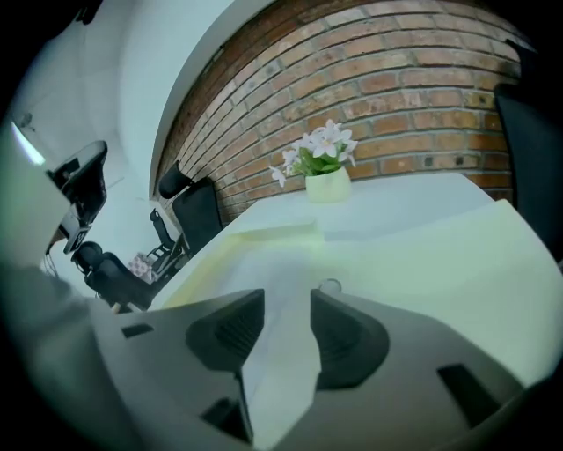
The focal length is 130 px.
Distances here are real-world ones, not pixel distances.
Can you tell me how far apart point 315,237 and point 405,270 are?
142 mm

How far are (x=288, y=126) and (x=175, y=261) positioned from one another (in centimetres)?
114.0

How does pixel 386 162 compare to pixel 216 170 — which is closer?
pixel 386 162

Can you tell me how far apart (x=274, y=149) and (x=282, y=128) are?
0.283 ft

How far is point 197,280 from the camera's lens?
0.227 meters

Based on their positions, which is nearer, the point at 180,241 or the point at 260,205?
the point at 260,205

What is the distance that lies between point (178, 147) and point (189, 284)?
3.523 ft

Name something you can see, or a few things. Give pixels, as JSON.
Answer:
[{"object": "small metal ring", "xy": [329, 286]}]

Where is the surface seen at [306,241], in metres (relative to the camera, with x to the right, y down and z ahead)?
(0.040, 0.032, 0.237)

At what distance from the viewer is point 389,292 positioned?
0.387 feet

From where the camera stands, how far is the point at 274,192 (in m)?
0.597

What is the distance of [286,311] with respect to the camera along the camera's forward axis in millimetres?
153

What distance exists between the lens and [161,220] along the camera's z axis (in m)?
1.663

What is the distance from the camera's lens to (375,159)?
33.5 cm

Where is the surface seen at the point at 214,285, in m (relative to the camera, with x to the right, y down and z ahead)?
(-0.141, 0.123, 0.233)

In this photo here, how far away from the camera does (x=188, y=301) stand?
19.9 centimetres

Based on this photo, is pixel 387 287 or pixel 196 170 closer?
pixel 387 287

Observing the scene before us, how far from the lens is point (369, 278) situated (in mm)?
143
